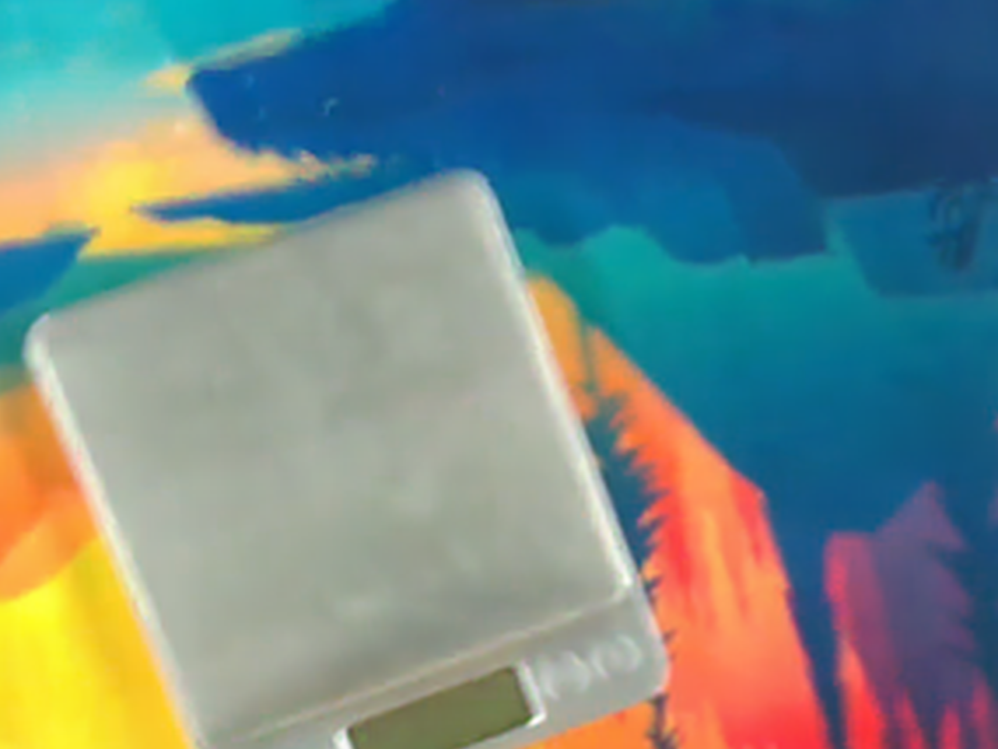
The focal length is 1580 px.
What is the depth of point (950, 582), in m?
0.377
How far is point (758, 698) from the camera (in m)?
0.376
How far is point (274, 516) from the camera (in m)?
0.348
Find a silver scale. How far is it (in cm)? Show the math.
Location: (309, 400)
Edge pixels: (130, 591), (575, 421)
Size in pixels = sqrt((575 - 130)^2 + (591 - 421)^2) = 476 px
Real size: about 10.5 cm
Depth = focal length * real size / size in pixels = 1580 * 10.5 / 476 = 34.9 cm
